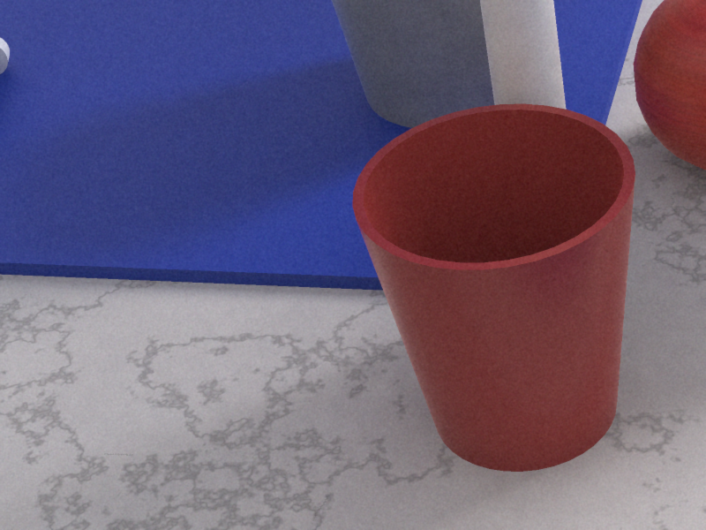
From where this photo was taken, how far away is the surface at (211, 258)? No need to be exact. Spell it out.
Sixty-six centimetres
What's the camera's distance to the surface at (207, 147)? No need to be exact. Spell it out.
Seventy-one centimetres
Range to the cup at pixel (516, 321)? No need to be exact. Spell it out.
Fifty-two centimetres
